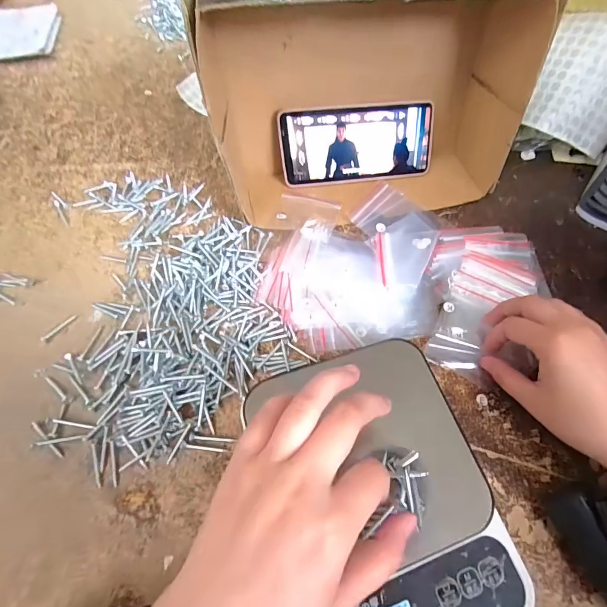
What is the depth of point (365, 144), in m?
0.407
